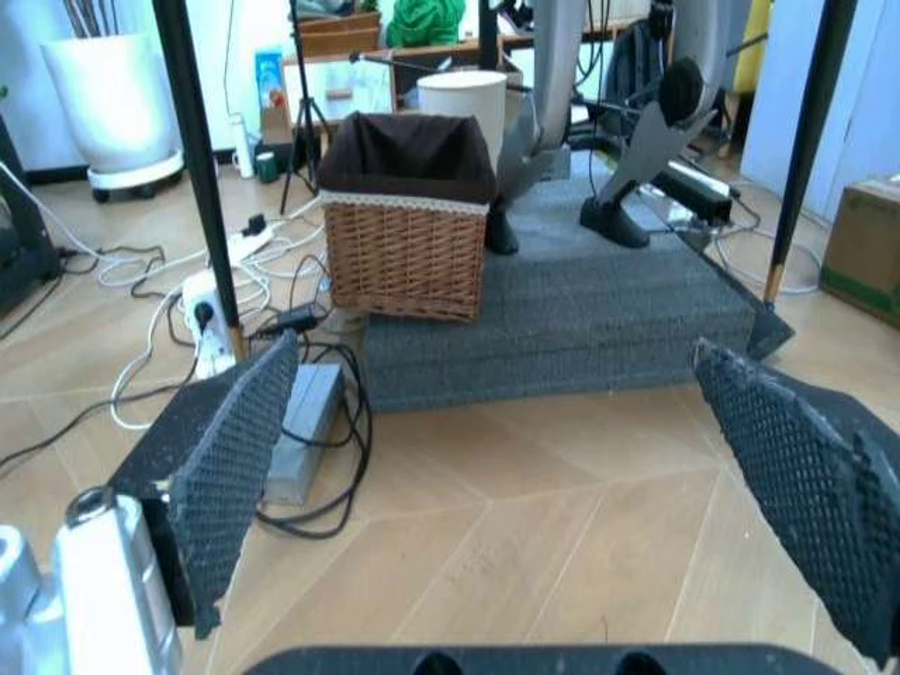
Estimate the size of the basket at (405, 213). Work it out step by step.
True size ≈ 44.7 cm
Edges: (399, 315), (411, 116)
Apparent size = √((411 - 399)² + (315 - 116)²) = 199 px
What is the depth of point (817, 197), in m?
1.488
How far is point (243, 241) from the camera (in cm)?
154.3
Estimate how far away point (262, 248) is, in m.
1.555
